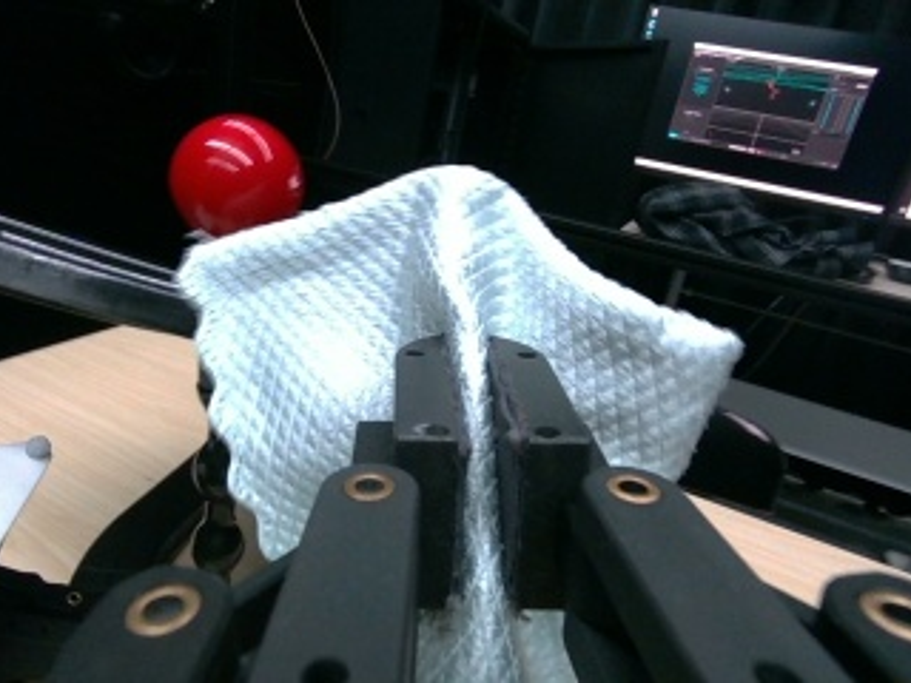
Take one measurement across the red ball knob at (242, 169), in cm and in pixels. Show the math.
True size ≈ 3.0 cm
Endpoints: (170, 189), (297, 155)
Size in pixels = √((297 − 170)² + (189 − 155)²) = 131 px
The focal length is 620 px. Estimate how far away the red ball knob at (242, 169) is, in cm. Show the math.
Distance from the camera = focal length × true size / size in pixels = 620 × 3.0 / 131 = 14.2 cm
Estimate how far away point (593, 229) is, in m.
1.147
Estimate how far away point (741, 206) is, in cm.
113.1
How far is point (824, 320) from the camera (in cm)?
154.8
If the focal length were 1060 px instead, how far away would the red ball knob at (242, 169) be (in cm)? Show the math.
Distance from the camera = focal length × true size / size in pixels = 1060 × 3.0 / 131 = 24.3 cm
